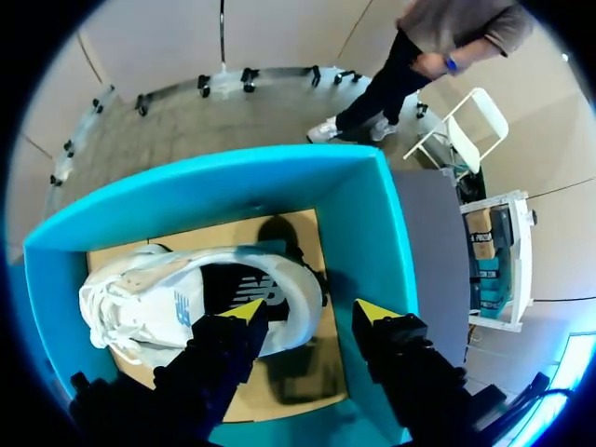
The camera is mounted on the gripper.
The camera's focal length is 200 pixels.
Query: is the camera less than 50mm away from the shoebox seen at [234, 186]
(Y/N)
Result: N.
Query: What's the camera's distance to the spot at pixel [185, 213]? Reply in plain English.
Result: Roughly 135mm.
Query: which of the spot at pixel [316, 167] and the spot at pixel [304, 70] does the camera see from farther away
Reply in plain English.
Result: I think the spot at pixel [304, 70].
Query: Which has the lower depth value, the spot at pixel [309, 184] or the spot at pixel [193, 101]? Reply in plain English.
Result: It looks like the spot at pixel [309, 184] is nearer.
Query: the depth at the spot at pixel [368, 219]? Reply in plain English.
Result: 126mm or so.
